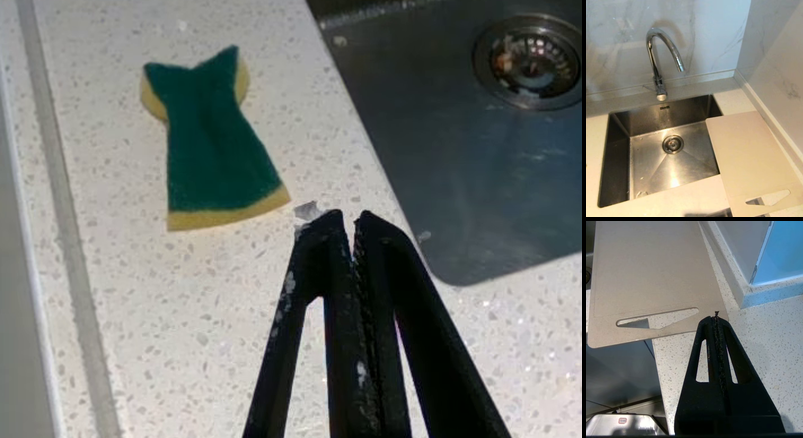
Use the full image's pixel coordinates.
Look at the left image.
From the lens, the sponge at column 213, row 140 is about 36.6 cm away.
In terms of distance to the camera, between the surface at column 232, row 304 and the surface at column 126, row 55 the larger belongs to the surface at column 126, row 55.
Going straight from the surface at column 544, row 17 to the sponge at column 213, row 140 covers 50.1 cm.
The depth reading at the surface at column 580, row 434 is 29.7 cm.
